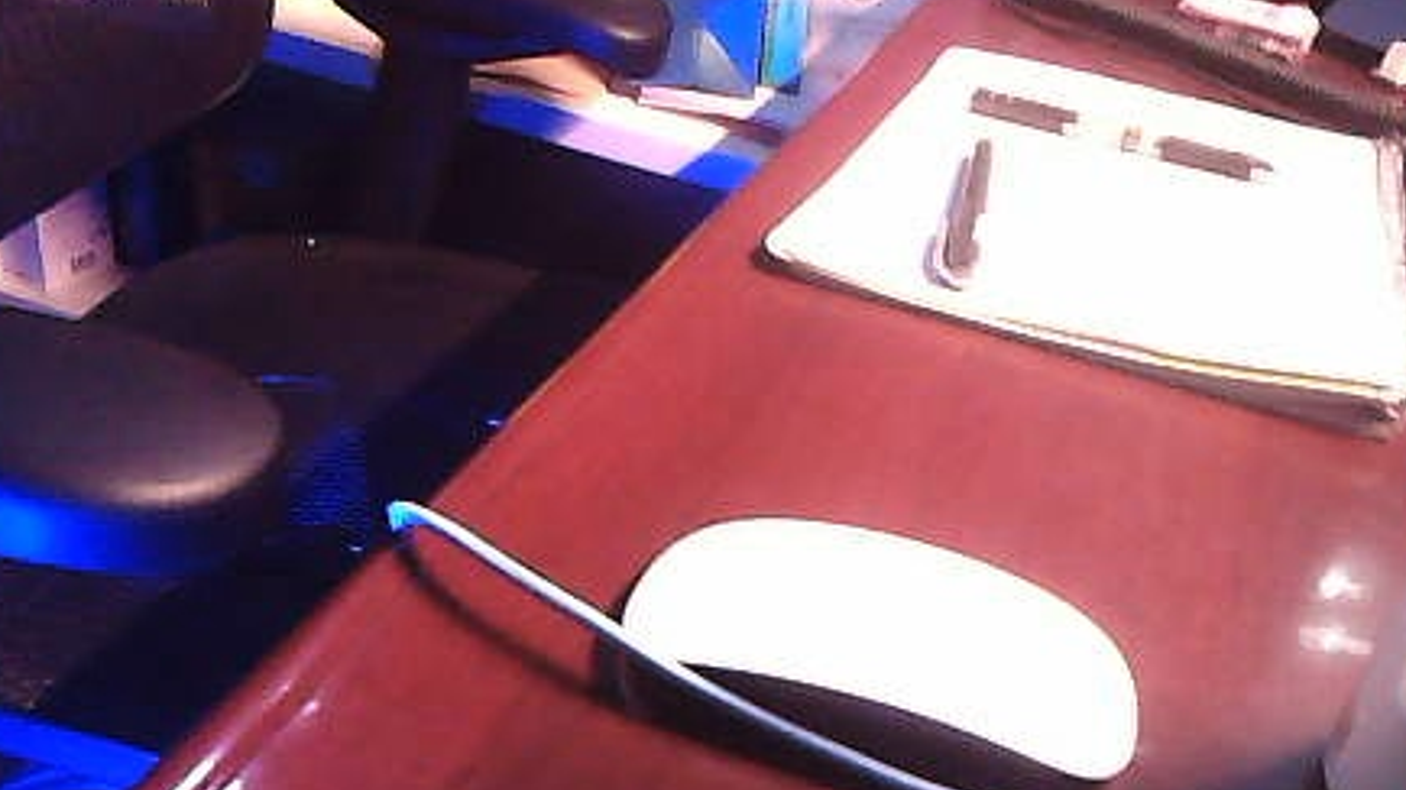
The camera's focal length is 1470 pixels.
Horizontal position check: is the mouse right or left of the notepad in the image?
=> left
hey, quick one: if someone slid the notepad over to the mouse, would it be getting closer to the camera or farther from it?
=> closer
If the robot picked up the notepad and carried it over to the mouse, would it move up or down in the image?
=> down
